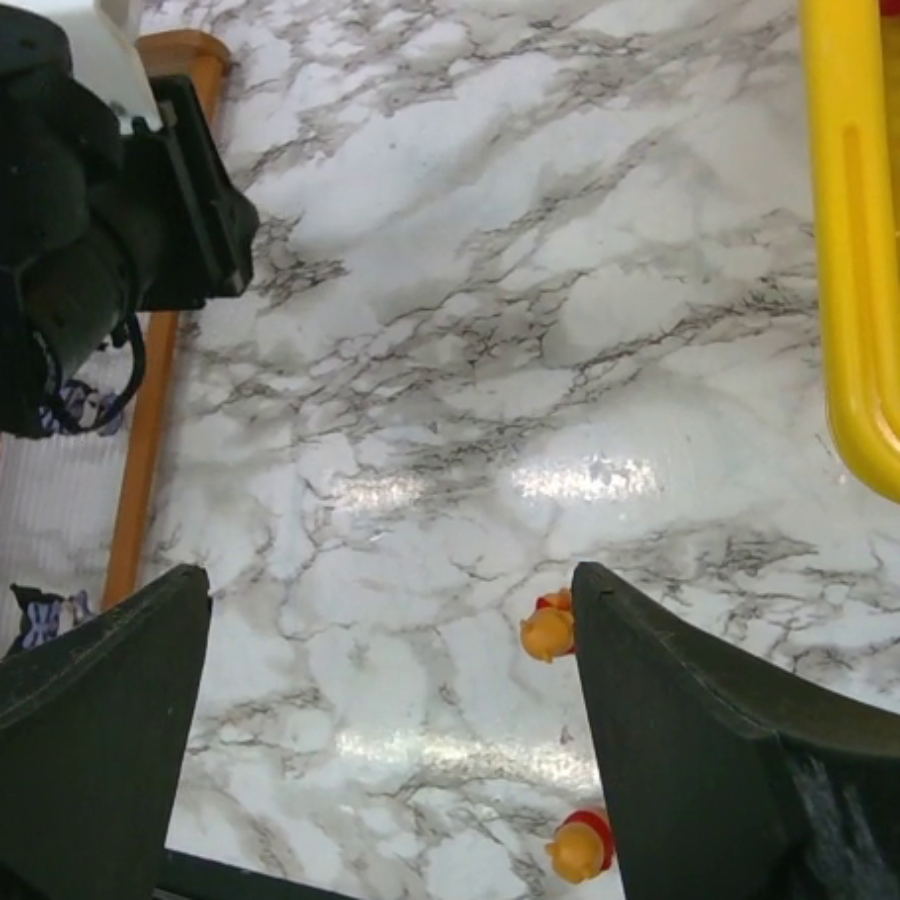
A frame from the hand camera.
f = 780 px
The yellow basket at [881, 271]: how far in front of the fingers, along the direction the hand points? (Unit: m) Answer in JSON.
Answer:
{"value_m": 0.039}
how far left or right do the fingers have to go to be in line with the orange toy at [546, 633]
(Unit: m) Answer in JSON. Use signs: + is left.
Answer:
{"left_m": -0.067}
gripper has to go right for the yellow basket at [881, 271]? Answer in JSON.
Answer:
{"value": true}
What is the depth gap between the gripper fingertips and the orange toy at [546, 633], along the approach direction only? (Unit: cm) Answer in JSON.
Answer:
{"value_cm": 9.9}
